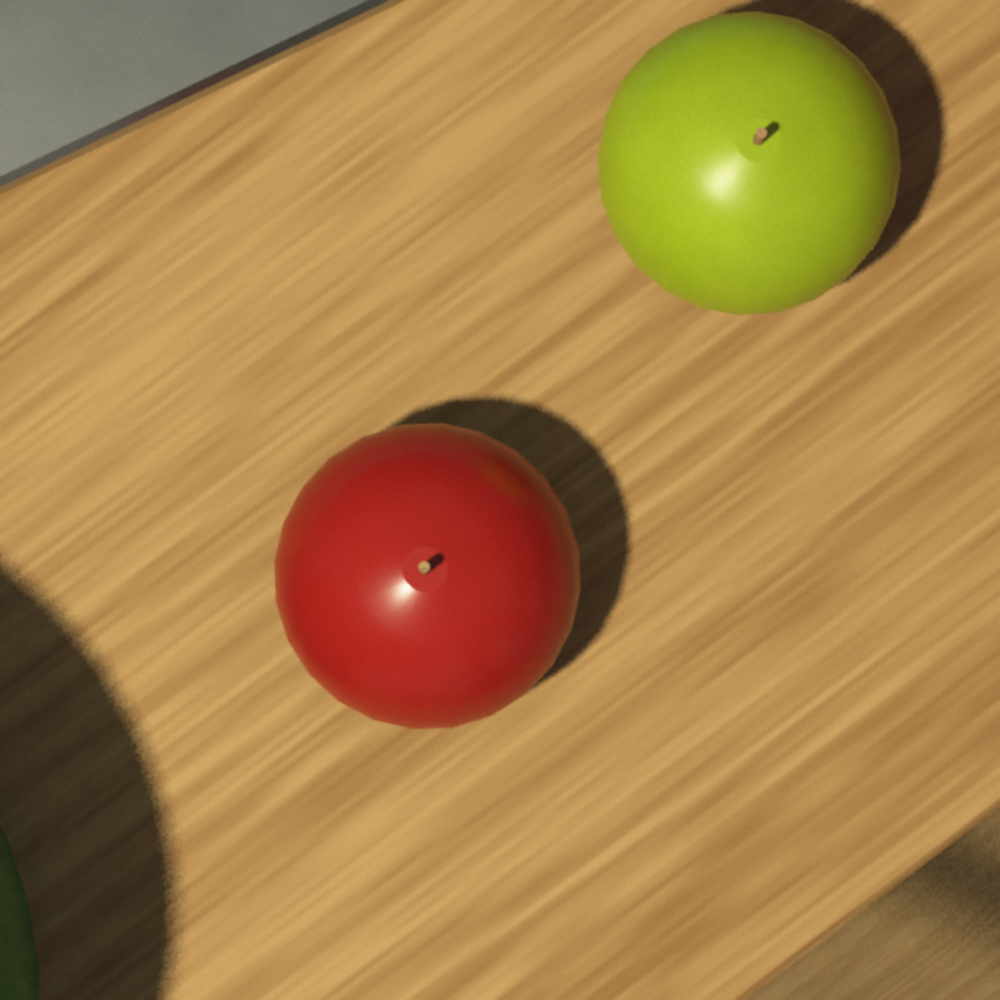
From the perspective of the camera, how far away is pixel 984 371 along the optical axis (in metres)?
0.91

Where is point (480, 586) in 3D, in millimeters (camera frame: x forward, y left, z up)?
(840, 4, -20)

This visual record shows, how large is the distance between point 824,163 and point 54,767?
0.24 m

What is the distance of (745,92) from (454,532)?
122 millimetres

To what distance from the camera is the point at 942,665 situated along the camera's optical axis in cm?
90.4

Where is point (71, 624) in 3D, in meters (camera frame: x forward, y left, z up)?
(0.905, 0.105, -0.031)

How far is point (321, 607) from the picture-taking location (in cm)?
84.7

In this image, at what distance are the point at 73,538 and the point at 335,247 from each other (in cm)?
9.7

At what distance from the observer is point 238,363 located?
2.983 ft

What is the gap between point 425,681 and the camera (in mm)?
846

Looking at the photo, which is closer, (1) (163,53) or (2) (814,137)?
(2) (814,137)

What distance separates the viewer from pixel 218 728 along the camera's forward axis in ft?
2.96

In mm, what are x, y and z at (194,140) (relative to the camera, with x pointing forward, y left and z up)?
(913, 76, 89)

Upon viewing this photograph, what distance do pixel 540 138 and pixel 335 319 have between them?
0.07 m

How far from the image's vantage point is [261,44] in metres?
0.90

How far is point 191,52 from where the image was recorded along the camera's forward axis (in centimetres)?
90.3

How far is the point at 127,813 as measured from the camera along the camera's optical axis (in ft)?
2.96

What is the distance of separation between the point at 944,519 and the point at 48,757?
0.747ft

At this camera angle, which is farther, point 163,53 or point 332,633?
point 163,53

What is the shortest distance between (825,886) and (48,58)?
10.94 inches
